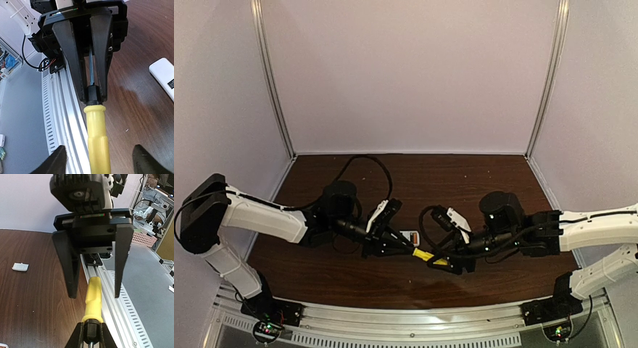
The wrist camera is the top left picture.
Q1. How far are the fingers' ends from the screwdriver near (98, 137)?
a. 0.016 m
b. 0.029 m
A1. a. 0.016 m

